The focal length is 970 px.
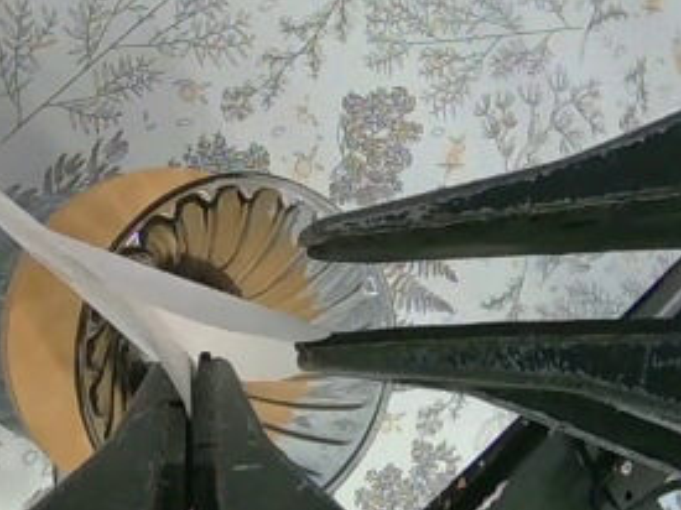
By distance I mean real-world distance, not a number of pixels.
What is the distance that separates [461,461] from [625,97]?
0.805 feet

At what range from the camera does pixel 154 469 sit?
0.318 ft

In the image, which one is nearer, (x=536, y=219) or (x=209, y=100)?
(x=536, y=219)

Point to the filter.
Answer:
[43, 241]

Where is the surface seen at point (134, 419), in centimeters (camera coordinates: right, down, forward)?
(-2.5, 2.0, 11.4)

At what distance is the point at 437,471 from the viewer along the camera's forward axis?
1.783ft

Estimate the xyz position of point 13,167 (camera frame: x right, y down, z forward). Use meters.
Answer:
(-0.143, -0.039, 0.411)

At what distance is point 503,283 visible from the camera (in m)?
0.57

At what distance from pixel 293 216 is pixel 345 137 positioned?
0.573ft

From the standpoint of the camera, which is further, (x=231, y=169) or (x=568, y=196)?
(x=231, y=169)

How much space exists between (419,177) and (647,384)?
0.41 metres

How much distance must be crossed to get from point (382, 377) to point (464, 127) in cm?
41.6

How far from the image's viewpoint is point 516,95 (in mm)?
572

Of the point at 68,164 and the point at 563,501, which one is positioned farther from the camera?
the point at 563,501

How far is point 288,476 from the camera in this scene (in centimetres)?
9.8

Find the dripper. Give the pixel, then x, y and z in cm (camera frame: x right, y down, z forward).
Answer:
(45, 352), at (-9.8, 3.2, 31.2)

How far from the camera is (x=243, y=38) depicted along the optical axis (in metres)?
0.47

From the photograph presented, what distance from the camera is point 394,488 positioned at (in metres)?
0.53

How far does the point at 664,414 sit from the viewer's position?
13.0cm
